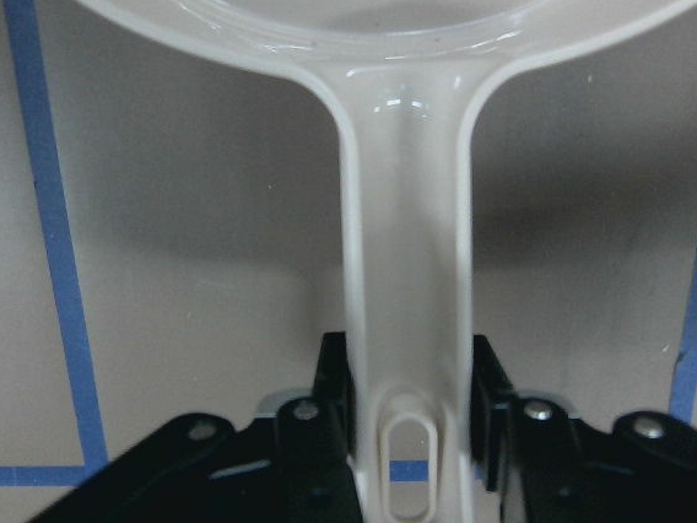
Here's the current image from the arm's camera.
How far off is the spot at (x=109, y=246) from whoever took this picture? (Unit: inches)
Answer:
Somewhere near 8.4 in.
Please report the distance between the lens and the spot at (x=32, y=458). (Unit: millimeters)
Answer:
Its depth is about 237 mm.
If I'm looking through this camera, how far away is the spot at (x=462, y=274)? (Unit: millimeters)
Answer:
I'd say 144 mm.
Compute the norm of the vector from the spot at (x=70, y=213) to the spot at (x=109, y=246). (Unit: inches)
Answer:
Roughly 0.7 in in a straight line.
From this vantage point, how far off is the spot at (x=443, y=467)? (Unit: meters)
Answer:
Its depth is about 0.149 m.
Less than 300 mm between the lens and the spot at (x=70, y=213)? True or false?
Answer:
true
